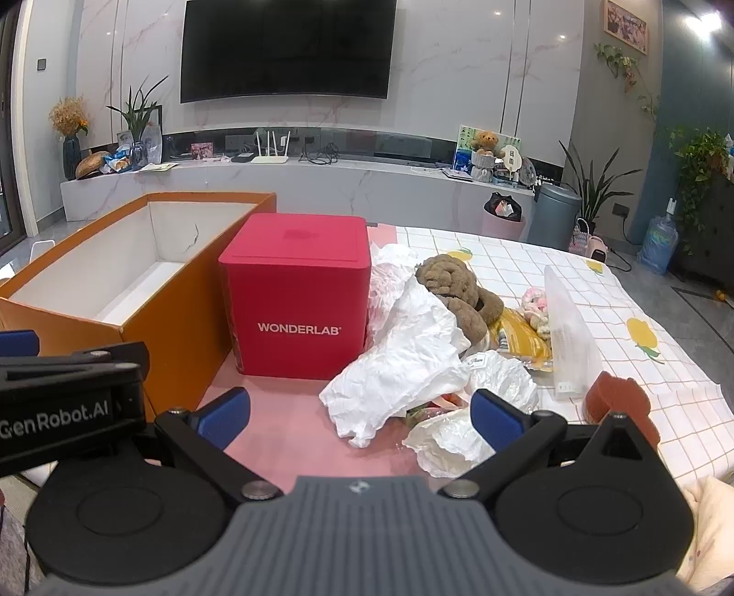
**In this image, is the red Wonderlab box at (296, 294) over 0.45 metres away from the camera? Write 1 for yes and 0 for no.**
0

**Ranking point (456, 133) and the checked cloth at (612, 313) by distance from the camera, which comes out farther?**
Point (456, 133)

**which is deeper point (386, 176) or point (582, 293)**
Point (386, 176)

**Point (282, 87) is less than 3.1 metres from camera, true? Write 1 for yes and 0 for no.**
1

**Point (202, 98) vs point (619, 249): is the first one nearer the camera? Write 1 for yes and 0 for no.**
1

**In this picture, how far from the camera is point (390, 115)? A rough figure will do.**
Approximately 1.7 metres

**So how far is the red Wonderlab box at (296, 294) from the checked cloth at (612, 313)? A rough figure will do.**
Approximately 0.5 metres

